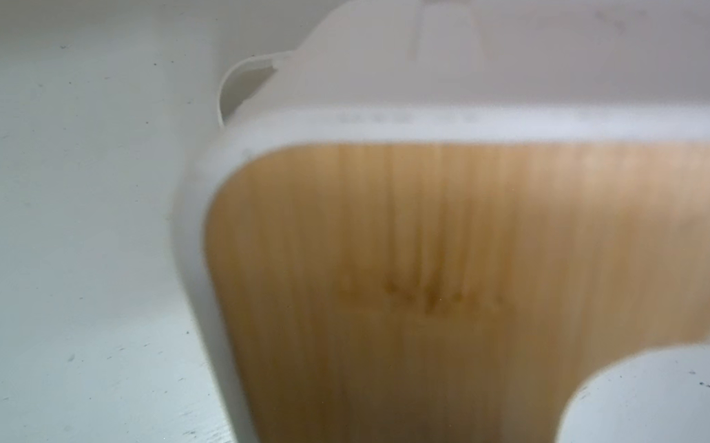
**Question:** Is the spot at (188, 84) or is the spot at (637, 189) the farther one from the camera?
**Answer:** The spot at (188, 84).

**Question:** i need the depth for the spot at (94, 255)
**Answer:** Close to 24.6cm.

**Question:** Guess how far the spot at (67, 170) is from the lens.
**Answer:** I'd say 23.9cm.

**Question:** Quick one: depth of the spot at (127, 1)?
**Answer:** The camera is 23.7cm from the spot at (127, 1).

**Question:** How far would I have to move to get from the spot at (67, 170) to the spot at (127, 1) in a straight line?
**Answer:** Best guess: 8.3cm.

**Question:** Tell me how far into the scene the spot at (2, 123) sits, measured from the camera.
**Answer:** Roughly 23.0cm from the viewpoint.

